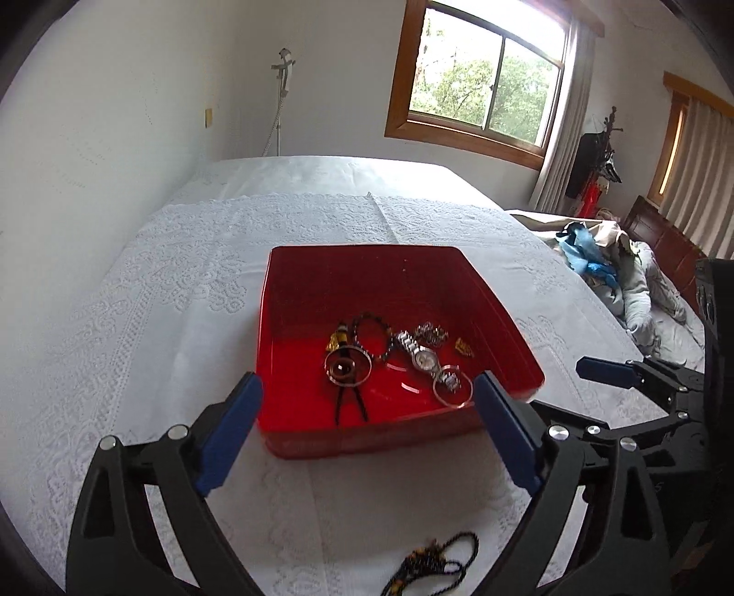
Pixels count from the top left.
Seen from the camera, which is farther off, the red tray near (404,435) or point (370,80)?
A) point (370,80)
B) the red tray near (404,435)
A
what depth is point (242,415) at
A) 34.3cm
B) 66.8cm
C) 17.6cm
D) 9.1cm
D
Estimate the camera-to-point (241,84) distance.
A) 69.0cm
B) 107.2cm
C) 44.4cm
B
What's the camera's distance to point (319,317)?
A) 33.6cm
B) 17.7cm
A
